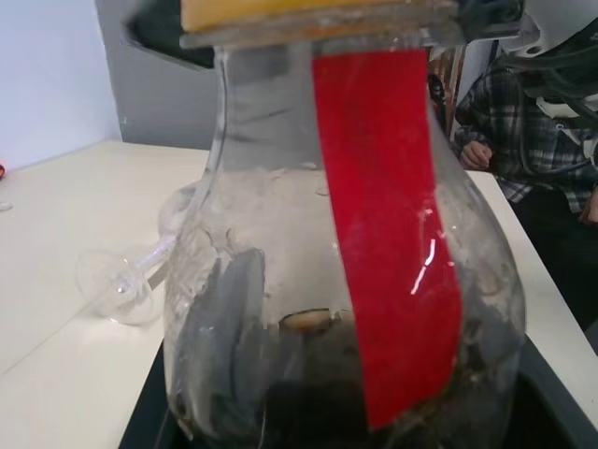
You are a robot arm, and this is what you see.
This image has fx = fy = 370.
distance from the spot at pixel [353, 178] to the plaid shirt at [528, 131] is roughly 109.2 centimetres
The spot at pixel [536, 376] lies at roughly 6.5 centimetres from the camera.
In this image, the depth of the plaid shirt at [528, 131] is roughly 94.7 centimetres.
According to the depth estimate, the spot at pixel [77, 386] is 24.2 centimetres from the camera.
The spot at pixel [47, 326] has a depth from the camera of 29.0 centimetres.
